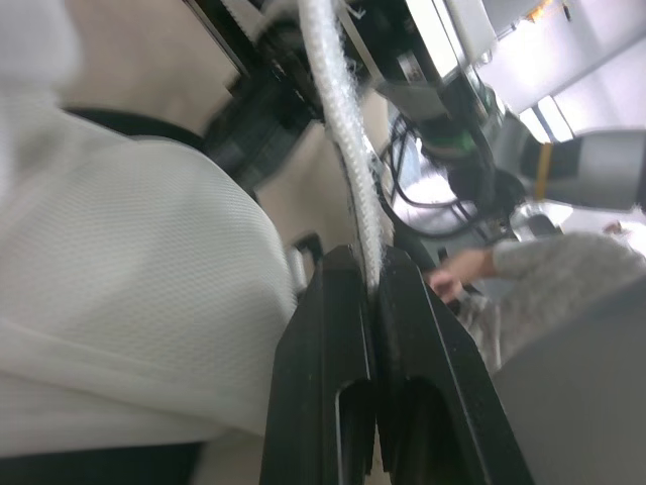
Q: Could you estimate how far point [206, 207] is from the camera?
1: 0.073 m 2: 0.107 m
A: 2: 0.107 m
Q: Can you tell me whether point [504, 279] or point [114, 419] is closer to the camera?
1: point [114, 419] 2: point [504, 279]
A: 1: point [114, 419]
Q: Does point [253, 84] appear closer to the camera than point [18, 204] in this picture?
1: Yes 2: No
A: 2: No
